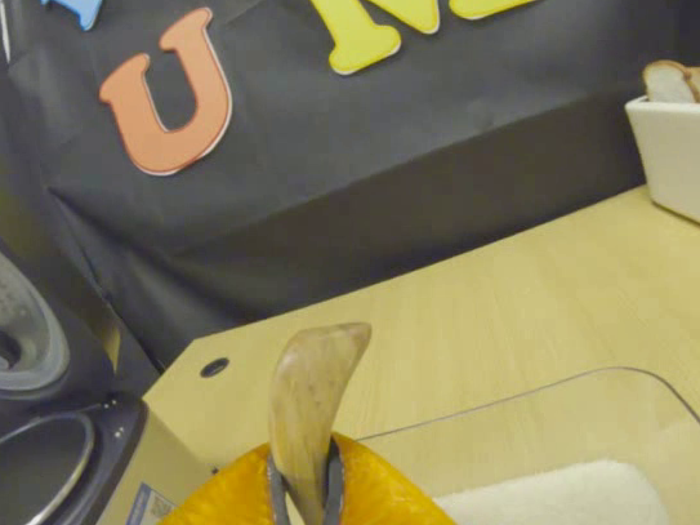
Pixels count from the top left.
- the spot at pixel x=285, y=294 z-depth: 844 millimeters
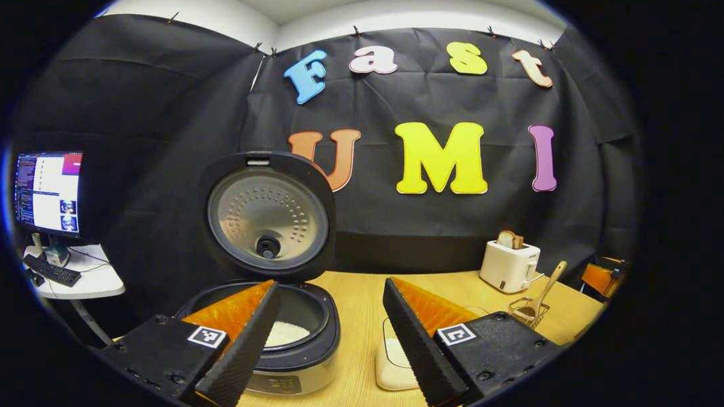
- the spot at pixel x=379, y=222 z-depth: 762 millimeters
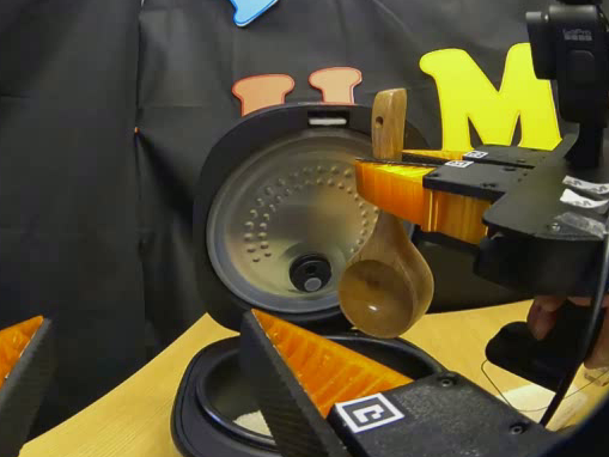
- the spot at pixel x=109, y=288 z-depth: 871 millimeters
